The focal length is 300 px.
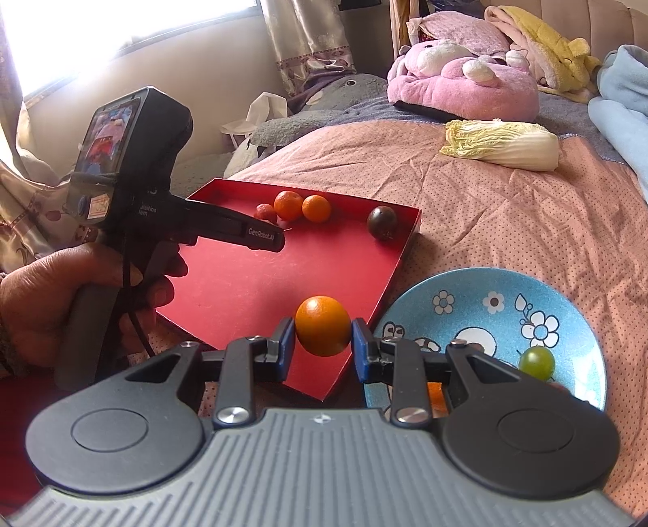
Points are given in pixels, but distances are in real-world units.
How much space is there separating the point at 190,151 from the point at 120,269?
1.311 metres

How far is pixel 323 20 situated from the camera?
121.6cm

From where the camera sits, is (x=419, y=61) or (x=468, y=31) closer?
(x=419, y=61)

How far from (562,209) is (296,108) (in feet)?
4.399

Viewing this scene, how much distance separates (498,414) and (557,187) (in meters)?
0.435

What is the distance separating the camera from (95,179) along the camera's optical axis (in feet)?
0.418

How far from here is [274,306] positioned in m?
0.290

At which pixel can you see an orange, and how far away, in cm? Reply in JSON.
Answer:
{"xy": [323, 331], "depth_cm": 12.9}

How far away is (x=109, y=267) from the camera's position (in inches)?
5.43

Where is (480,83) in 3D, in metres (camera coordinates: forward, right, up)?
(0.456, 0.302, 0.327)

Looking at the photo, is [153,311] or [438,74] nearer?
[153,311]

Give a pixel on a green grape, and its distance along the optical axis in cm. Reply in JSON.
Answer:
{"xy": [537, 362], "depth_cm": 17.6}

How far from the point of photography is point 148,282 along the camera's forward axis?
0.592 ft

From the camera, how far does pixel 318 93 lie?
129.2 centimetres

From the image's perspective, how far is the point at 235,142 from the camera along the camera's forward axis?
4.418 feet

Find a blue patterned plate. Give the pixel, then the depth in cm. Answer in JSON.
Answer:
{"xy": [567, 308], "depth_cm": 20.0}

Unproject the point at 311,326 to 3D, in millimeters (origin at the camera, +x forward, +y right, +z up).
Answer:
(130, -5, -31)

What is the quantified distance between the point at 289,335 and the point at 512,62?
0.778m

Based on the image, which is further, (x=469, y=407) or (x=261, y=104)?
(x=261, y=104)

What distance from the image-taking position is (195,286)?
1.073 feet
